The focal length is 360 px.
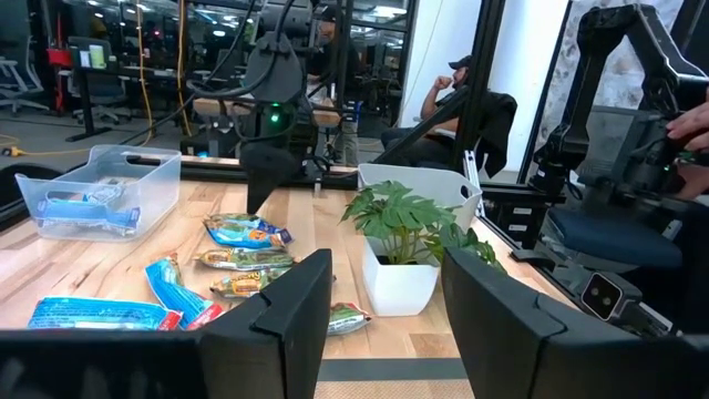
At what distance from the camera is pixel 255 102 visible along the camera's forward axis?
0.401 m

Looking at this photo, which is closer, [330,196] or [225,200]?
[225,200]

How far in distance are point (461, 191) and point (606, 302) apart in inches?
11.96

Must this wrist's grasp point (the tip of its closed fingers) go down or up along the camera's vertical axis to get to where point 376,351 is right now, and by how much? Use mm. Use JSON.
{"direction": "down", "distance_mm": 122}

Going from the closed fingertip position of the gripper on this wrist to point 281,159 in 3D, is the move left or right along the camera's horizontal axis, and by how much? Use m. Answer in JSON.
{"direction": "left", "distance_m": 0.097}

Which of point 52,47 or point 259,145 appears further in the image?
point 52,47

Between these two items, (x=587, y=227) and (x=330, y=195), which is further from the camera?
(x=587, y=227)

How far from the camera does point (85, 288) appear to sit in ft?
1.235

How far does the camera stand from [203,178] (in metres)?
0.734

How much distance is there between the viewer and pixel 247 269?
436 mm

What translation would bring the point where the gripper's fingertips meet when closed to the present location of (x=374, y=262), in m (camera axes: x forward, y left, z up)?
(0.261, -0.008, -0.042)

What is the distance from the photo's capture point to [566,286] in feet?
1.490

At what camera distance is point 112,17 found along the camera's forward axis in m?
4.113

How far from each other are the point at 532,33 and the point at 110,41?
464.4cm

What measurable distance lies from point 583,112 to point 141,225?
83.5cm

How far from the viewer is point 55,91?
4482mm

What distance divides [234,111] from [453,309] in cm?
42.4

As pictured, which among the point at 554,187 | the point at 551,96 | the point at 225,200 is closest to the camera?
the point at 225,200

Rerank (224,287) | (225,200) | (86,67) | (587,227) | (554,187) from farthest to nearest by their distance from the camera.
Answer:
(86,67) → (587,227) → (554,187) → (225,200) → (224,287)

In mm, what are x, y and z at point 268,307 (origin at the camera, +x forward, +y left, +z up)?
(68, 17, -20)

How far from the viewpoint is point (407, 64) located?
4.331 meters

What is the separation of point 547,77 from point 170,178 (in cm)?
325.5

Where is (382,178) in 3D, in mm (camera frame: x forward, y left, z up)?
(681, -48, 46)

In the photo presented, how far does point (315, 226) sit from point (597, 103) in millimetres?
2592

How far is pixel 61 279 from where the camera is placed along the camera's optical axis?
1.267 feet

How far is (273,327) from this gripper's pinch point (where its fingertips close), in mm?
54

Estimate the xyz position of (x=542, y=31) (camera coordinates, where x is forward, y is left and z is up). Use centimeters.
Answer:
(322.3, -167.9, 155.6)
